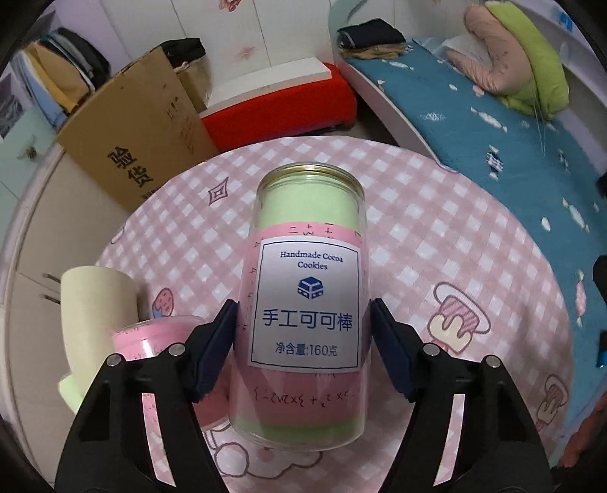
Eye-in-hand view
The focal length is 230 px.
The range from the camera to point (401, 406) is 11.0 centimeters.
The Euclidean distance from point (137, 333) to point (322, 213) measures 11.9 centimeters.
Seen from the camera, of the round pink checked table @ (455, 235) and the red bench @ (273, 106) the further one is the red bench.
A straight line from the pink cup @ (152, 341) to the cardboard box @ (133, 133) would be 80.6 centimeters long.
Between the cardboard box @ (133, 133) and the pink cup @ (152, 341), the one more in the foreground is the pink cup.
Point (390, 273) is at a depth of 15.0 centimeters.
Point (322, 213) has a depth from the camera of 10.8 centimeters.
